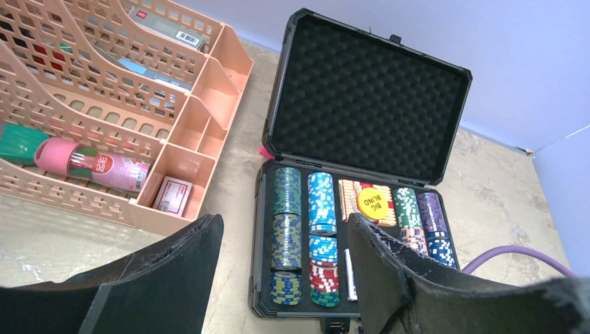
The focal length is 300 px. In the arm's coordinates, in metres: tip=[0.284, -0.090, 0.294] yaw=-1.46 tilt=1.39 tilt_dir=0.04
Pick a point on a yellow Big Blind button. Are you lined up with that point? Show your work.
Yellow Big Blind button: at (373, 208)
Where the gripper would land, going straight down: (209, 298)
Offset right in the image ≈ 0.205 m
Offset up in the image ≈ 0.122 m
Image right, in the arm's axes = (cos(yaw), sin(yaw)) = (cos(-1.46), sin(-1.46)) = (0.111, -0.994)
Image up, in the arm's axes = (-sin(yaw), cos(yaw)) = (0.994, 0.111)
Move = offset right · image right + offset up · image up = 0.205 · (0.111, -0.994) + 0.122 · (0.994, 0.111) = (0.144, -0.190) m
Target = tip + move = (0.284, -0.090) + (0.144, -0.190) = (0.428, -0.280) m
Length of the move = √(0.144² + (-0.190)²) = 0.238 m
Lined up (within 0.02 m)? 0.238 ≥ 0.02, so no
